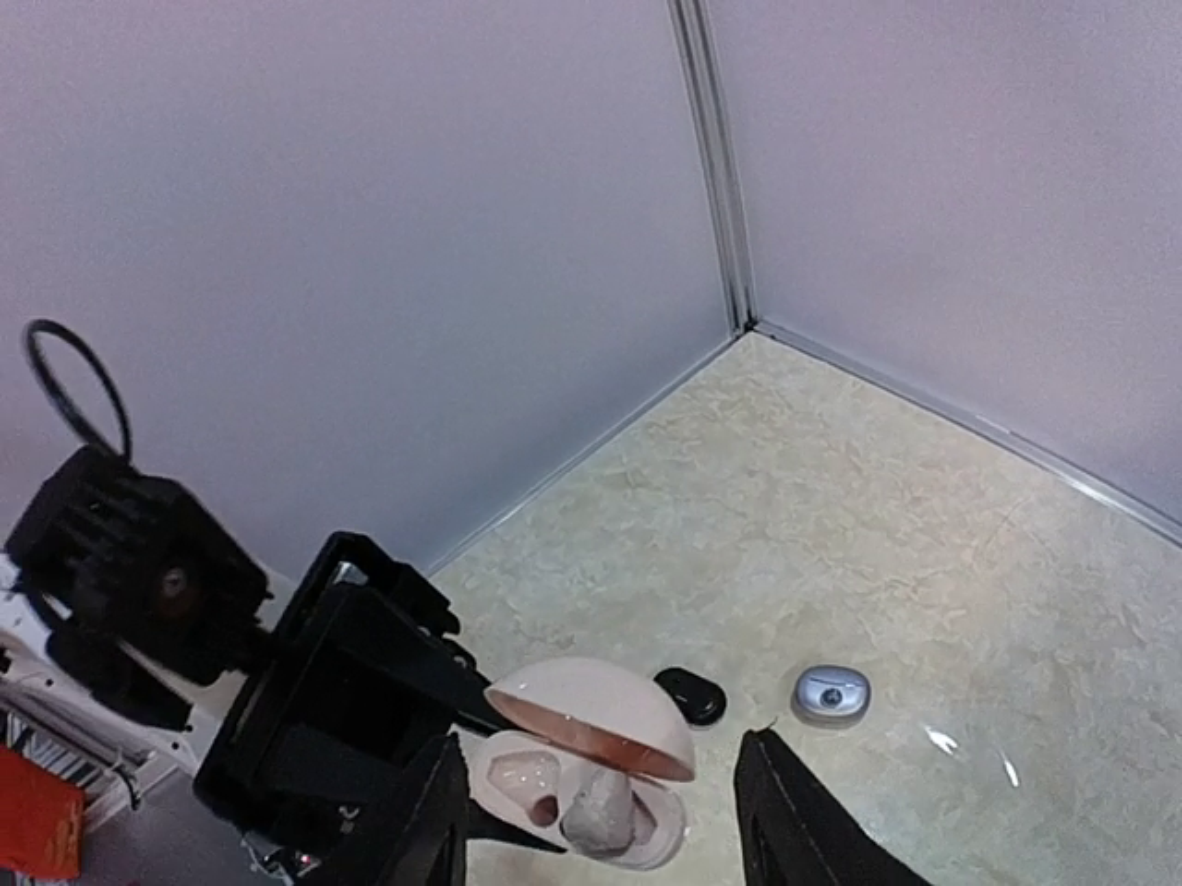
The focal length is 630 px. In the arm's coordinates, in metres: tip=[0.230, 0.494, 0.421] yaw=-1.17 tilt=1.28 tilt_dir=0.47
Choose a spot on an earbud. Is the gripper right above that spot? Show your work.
Earbud: at (603, 813)
Spot straight below the gripper: (633, 800)
Offset right in the picture ≈ -0.006 m
Offset up in the picture ≈ -0.003 m
Picture right, in the arm's axes = (cos(yaw), sin(yaw)) = (cos(-1.17), sin(-1.17)) = (0.390, -0.921)
Picture up, in the arm's axes = (-sin(yaw), cos(yaw)) = (0.921, 0.390)
Move = offset right * picture right + offset up * picture up = -0.006 * (0.390, -0.921) + (-0.003) * (0.921, 0.390) = (-0.005, 0.004) m
New position = tip + move = (0.230, 0.494) + (-0.005, 0.004) = (0.225, 0.498) m
Distance to move = sqrt((-0.005)^2 + 0.004^2) = 0.006 m
Lined up (within 0.02 m)? 0.006 < 0.02, so yes
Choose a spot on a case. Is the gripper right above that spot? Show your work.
Case: at (588, 724)
Spot straight below the gripper: (633, 800)
Offset right in the picture ≈ -0.005 m
Offset up in the picture ≈ 0.013 m
Picture right, in the arm's axes = (cos(yaw), sin(yaw)) = (cos(-1.17), sin(-1.17)) = (0.390, -0.921)
Picture up, in the arm's axes = (-sin(yaw), cos(yaw)) = (0.921, 0.390)
Move = offset right * picture right + offset up * picture up = -0.005 * (0.390, -0.921) + 0.013 * (0.921, 0.390) = (0.010, 0.010) m
New position = tip + move = (0.230, 0.494) + (0.010, 0.010) = (0.240, 0.504) m
Distance to move = sqrt(0.010^2 + 0.010^2) = 0.014 m
Lined up (within 0.02 m)? 0.014 < 0.02, so yes
